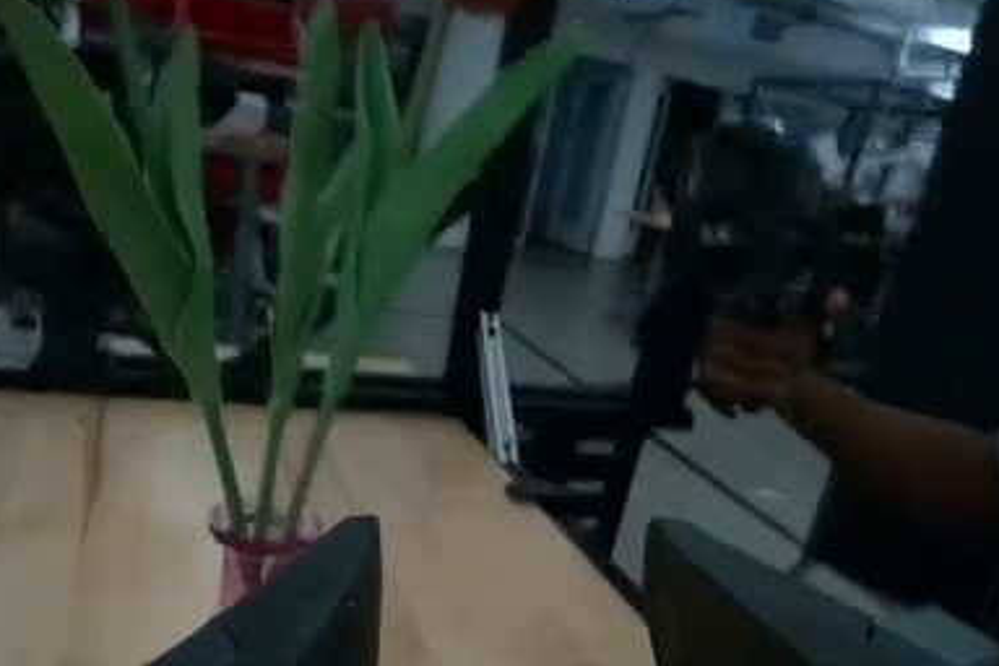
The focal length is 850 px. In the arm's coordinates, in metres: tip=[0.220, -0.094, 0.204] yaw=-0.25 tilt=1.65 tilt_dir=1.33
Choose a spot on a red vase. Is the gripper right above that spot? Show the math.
Red vase: at (253, 552)
Going straight down, the gripper lands: below the picture
Error right in the picture ~ -0.056 m
Error up in the picture ~ 0.132 m
Picture right, in the arm's axes = (cos(yaw), sin(yaw)) = (cos(-0.25), sin(-0.25)) = (0.969, -0.247)
Picture up, in the arm's axes = (-sin(yaw), cos(yaw)) = (0.247, 0.969)
Move = error right * picture right + error up * picture up = -0.056 * (0.969, -0.247) + 0.132 * (0.247, 0.969) = (-0.022, 0.142) m
Goal = tip + move = (0.220, -0.094) + (-0.022, 0.142) = (0.198, 0.048) m
Length of the move = sqrt((-0.022)**2 + 0.142**2) = 0.144 m
Lined up (within 0.02 m)? 0.144 >= 0.02, so no
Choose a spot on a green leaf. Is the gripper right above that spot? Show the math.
Green leaf: at (126, 214)
Going straight down, the gripper lands: below the picture
Error right in the picture ~ -0.099 m
Error up in the picture ~ 0.120 m
Picture right, in the arm's axes = (cos(yaw), sin(yaw)) = (cos(-0.25), sin(-0.25)) = (0.969, -0.247)
Picture up, in the arm's axes = (-sin(yaw), cos(yaw)) = (0.247, 0.969)
Move = error right * picture right + error up * picture up = -0.099 * (0.969, -0.247) + 0.120 * (0.247, 0.969) = (-0.066, 0.141) m
Goal = tip + move = (0.220, -0.094) + (-0.066, 0.141) = (0.154, 0.047) m
Length of the move = sqrt((-0.066)**2 + 0.141**2) = 0.156 m
Lined up (within 0.02 m)? 0.156 >= 0.02, so no
